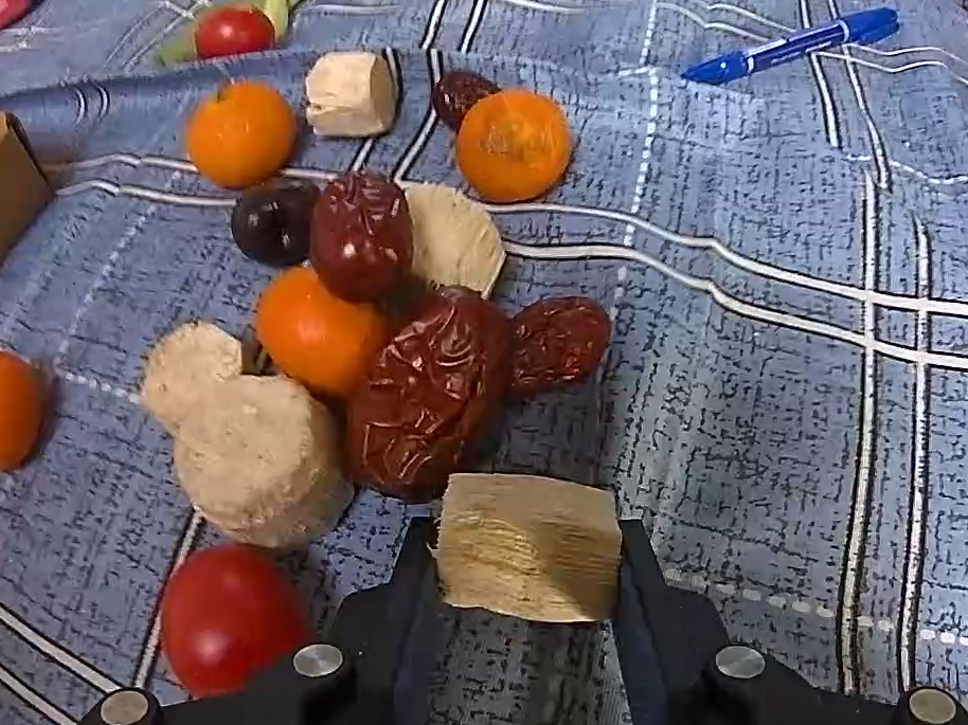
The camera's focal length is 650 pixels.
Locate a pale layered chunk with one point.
(531,548)
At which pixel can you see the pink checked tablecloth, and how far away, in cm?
not in the image
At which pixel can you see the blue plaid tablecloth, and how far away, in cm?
(901,442), 13.5 cm
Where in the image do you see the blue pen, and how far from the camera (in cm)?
(795,46), 21.4 cm
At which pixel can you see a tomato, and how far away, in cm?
(229,617), 10.0 cm
